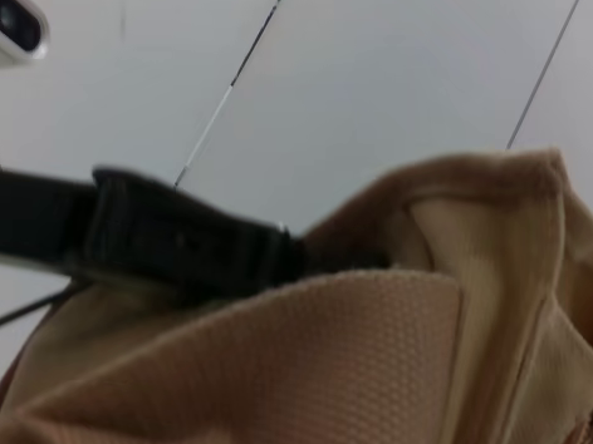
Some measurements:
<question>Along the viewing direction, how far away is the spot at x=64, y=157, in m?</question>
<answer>0.811 m</answer>
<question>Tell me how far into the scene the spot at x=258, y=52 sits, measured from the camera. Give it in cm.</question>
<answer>86.0 cm</answer>
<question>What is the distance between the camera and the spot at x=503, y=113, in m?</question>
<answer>0.666 m</answer>
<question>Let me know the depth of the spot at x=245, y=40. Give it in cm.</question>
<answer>88.6 cm</answer>
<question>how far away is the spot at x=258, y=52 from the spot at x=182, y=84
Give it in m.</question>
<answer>0.092 m</answer>
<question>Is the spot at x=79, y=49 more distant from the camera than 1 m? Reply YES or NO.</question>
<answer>NO</answer>
